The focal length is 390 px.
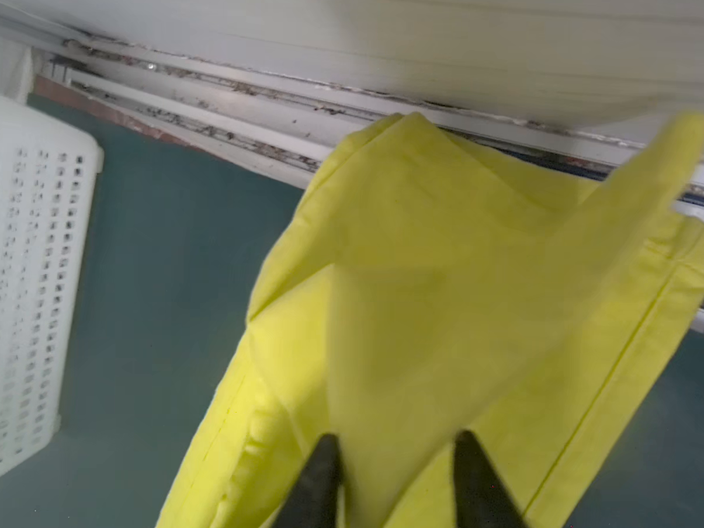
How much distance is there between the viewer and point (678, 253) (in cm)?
13.9

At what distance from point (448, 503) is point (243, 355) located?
0.145 meters

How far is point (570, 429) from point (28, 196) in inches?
15.40

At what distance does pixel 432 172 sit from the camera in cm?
18.9

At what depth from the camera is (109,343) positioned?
0.362 m

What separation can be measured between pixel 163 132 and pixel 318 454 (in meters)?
0.304

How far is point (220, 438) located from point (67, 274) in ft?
0.723

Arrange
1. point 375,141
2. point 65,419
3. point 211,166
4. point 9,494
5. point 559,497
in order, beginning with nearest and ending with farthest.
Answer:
1. point 559,497
2. point 375,141
3. point 211,166
4. point 65,419
5. point 9,494

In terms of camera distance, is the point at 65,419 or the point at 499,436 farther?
the point at 65,419

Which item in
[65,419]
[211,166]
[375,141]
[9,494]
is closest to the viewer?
[375,141]

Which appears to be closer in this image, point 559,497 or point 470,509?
point 470,509

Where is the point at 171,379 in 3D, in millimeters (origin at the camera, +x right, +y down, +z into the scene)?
(-134, 80, 313)

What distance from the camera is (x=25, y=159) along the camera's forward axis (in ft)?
1.016

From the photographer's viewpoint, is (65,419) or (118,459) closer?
(118,459)

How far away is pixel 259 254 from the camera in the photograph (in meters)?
0.262

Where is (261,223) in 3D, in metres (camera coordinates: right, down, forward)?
(-0.058, -0.025, 0.261)

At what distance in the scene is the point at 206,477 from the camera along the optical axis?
0.878 feet

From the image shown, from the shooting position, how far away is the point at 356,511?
89 millimetres

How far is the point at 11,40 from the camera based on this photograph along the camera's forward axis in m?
0.432

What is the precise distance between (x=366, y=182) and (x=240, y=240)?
0.377ft

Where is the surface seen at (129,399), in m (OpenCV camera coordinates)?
(-0.181, 0.102, 0.345)

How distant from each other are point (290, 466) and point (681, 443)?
18.3 cm

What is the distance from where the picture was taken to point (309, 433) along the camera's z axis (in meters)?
0.212
